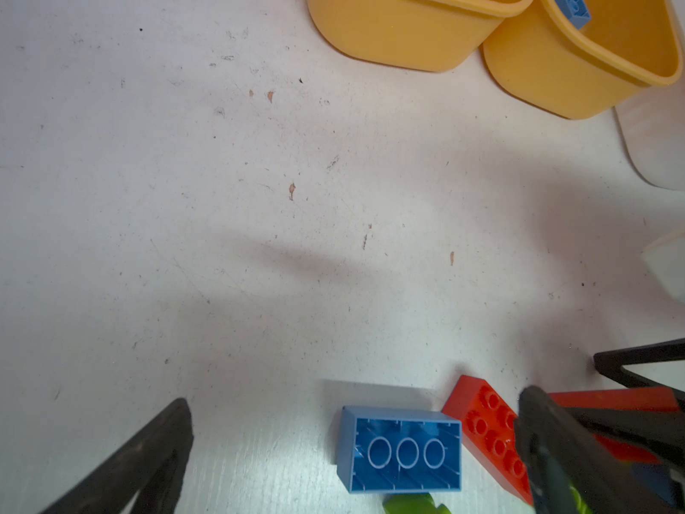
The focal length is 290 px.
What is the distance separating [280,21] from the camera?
203 mm

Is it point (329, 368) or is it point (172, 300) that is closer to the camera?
point (172, 300)

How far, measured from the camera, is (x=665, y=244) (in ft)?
0.47

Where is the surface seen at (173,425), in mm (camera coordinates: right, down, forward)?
(-47, 44, 79)

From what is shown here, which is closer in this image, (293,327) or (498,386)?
(293,327)

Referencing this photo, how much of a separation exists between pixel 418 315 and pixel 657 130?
0.31 metres

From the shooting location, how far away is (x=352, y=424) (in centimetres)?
14.5

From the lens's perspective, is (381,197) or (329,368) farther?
(381,197)

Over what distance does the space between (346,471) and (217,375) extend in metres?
0.08

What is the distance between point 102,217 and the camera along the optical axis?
143mm

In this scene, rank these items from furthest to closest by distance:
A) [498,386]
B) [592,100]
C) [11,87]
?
[592,100], [498,386], [11,87]

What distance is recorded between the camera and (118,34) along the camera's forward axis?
0.16 m

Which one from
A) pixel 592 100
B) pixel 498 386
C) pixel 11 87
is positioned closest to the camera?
pixel 11 87

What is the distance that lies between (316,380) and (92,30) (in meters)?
0.23

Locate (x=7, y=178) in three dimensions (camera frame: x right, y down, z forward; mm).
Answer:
(-163, -36, 133)

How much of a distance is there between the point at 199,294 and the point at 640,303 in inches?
14.55

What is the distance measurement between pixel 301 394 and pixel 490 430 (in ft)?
0.37

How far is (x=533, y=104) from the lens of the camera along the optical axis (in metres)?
0.28

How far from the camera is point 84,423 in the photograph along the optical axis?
0.13 meters

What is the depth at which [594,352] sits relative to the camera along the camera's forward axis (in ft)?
0.79

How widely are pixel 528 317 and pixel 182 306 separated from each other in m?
0.24

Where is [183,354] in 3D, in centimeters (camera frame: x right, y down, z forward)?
(-8.1, 4.7, 14.4)

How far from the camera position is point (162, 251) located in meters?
0.15
